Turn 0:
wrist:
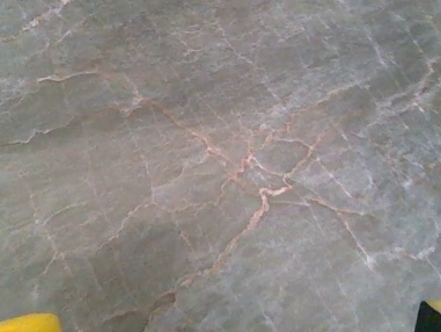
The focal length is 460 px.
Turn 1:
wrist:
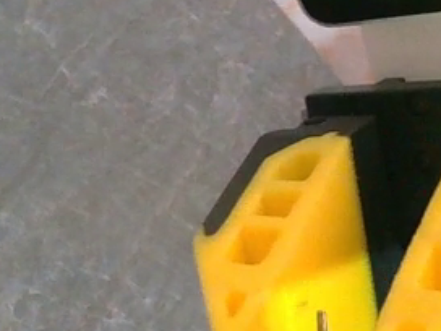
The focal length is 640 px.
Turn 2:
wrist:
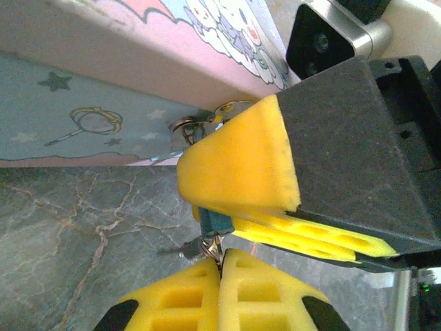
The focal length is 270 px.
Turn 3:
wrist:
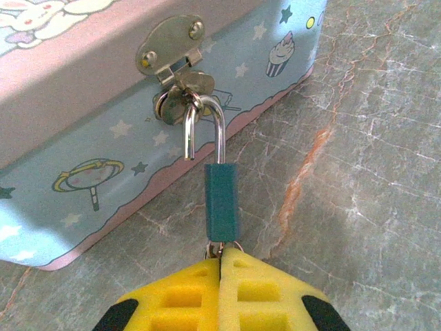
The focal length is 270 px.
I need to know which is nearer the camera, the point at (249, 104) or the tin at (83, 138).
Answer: It's the tin at (83, 138).
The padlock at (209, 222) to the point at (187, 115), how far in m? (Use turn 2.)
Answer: My estimate is 0.038 metres.
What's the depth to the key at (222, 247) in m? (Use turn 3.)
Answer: Its depth is about 0.093 metres.
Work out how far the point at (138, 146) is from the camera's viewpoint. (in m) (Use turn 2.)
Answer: The depth is 0.110 metres.
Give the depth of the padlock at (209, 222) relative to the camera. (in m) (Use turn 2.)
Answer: The depth is 0.089 metres.
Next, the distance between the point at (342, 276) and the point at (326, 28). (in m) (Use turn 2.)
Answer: Straight line: 0.241 metres.
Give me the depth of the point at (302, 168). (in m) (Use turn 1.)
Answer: Estimated at 0.147 metres.
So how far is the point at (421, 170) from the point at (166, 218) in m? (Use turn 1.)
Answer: I get 0.330 metres.
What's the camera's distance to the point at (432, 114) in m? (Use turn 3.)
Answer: Its depth is about 0.126 metres.
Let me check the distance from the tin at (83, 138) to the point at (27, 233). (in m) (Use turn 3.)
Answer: Approximately 0.039 metres.
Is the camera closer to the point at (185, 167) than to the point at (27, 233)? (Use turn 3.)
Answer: no
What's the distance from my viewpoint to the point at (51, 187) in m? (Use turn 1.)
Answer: 0.431 metres or so.
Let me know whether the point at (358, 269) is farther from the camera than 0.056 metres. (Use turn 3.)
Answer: yes
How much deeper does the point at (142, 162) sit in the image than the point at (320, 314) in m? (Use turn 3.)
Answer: About 0.045 metres.
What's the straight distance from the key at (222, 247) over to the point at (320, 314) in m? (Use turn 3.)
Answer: Around 0.043 metres, point to point.
